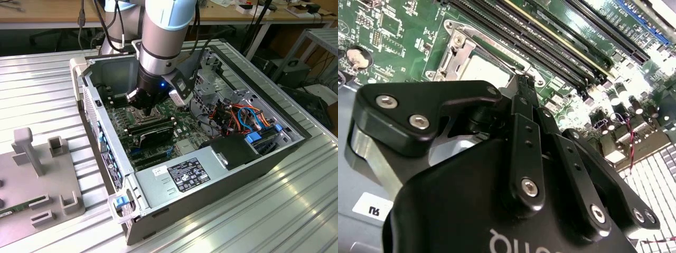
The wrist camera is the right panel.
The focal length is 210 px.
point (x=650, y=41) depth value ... 16.4 cm
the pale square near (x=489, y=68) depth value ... 19.1 cm
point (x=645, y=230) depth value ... 8.6 cm
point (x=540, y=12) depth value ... 15.9 cm
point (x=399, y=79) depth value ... 22.1 cm
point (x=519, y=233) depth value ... 6.2 cm
